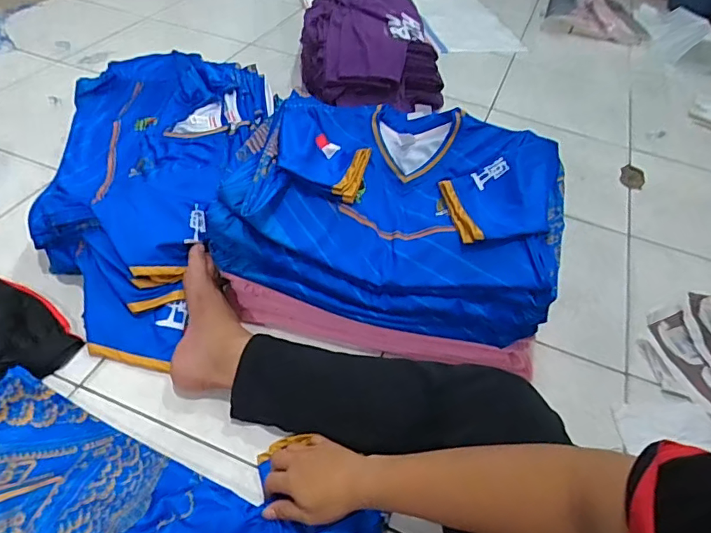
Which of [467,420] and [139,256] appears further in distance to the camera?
[139,256]

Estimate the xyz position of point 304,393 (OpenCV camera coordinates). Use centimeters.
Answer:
(-7.2, 18.0, 72.0)

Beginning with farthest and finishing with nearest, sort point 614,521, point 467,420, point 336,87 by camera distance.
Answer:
point 336,87, point 467,420, point 614,521

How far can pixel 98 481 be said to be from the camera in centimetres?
66.5

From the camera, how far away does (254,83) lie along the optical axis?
4.112 feet

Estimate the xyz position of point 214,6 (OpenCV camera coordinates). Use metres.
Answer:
(-0.631, -1.166, 2.267)

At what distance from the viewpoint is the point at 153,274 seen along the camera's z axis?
0.828 meters

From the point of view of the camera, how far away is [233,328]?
0.777m

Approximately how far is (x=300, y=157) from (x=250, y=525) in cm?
52.6

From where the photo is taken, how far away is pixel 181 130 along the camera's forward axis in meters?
1.077

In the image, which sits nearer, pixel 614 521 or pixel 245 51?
pixel 614 521

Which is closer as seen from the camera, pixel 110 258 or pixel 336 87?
pixel 110 258

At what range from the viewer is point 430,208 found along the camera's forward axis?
0.817 metres

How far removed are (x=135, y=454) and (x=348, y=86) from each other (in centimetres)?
102.1

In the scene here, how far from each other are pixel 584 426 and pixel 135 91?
1198 mm

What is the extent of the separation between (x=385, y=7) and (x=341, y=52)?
21.47 inches

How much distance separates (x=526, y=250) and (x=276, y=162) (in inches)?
15.16

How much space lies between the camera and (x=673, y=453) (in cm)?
40.4

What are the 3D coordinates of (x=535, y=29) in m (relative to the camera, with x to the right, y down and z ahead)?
(0.742, -0.978, 2.090)

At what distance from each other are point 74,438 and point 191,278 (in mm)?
278

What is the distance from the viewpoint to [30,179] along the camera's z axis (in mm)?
1135

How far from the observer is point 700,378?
0.910m

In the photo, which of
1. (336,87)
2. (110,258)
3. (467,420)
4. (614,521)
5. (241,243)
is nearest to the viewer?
(614,521)
